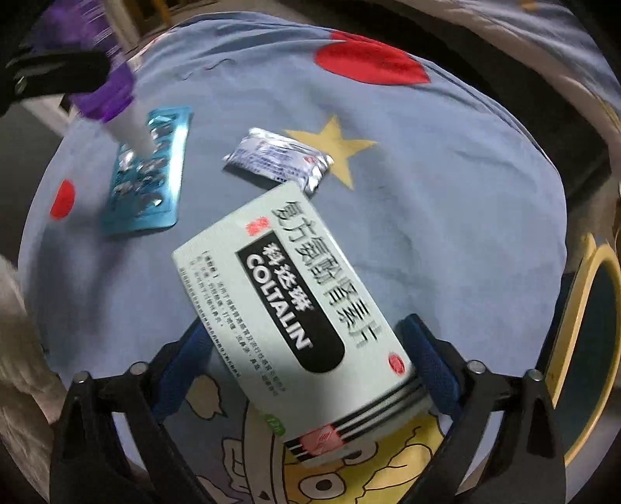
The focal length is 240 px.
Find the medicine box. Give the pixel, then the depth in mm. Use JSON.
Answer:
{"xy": [295, 310], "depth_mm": 94}

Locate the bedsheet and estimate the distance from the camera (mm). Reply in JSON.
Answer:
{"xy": [446, 217], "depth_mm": 118}

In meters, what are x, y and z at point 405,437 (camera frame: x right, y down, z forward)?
(0.056, 0.104, 0.097)

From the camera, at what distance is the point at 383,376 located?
0.287ft

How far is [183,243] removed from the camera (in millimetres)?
122

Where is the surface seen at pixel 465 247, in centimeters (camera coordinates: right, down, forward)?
(9.1, -0.4, 11.5)

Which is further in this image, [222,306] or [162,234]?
[162,234]

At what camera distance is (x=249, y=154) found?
12.3 centimetres

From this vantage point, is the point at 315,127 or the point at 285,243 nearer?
the point at 285,243

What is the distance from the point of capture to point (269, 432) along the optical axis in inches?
3.96

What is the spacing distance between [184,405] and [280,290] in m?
0.09

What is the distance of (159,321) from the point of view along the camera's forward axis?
0.11m

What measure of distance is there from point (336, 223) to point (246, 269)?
5.1 centimetres

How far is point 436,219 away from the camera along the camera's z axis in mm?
118

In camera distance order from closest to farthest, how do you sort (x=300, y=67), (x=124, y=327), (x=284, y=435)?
(x=284, y=435)
(x=124, y=327)
(x=300, y=67)

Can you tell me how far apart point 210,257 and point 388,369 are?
0.09 meters

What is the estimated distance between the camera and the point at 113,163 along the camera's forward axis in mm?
131

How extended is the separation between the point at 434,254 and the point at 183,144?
0.17m

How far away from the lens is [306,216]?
10.3 centimetres
